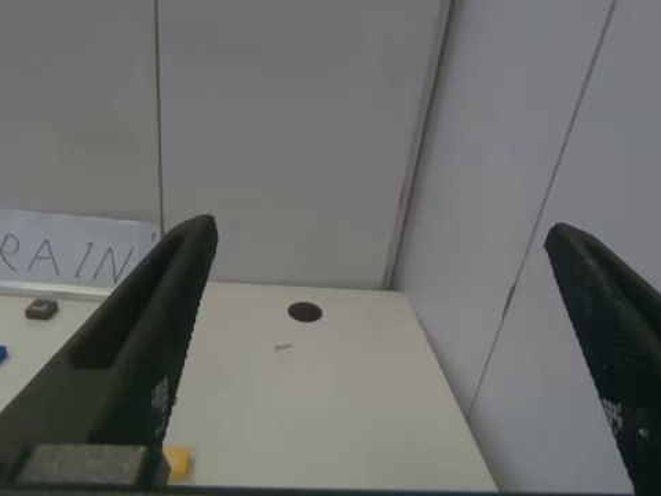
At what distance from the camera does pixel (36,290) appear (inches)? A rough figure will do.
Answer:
Close to 28 in.
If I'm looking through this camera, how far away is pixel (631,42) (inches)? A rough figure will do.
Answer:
Approximately 15 in.
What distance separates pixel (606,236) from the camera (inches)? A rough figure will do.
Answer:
The depth is 16 in.
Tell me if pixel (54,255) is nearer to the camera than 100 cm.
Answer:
yes
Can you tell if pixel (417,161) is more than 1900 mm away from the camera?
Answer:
no
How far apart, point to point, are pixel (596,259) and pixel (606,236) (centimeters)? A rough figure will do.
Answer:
Roughly 35 cm in a straight line.
